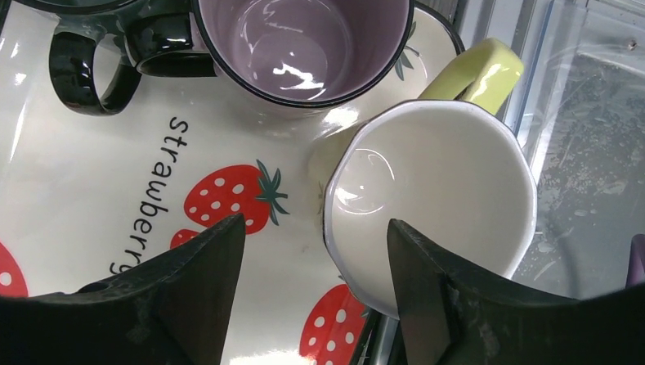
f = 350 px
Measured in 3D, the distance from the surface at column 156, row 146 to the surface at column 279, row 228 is 3.7 inches.
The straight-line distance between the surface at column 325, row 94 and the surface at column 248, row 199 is 3.3 inches.
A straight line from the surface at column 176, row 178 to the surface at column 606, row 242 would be 12.7 inches long.
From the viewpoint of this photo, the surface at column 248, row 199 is 9.1 inches away.
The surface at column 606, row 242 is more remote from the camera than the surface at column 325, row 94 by 2.0 inches.
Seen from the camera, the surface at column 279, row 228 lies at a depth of 9.2 inches.
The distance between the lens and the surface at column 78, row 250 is 8.5 inches.
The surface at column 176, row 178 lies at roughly 8.8 inches from the camera.
